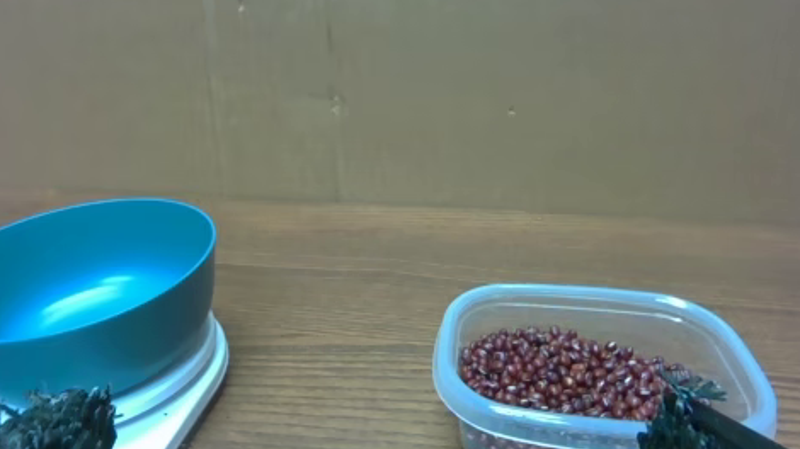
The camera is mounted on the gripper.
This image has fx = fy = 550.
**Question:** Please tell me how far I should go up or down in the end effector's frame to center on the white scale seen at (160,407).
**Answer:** down 16.5 cm

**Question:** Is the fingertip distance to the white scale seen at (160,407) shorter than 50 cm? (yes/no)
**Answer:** yes

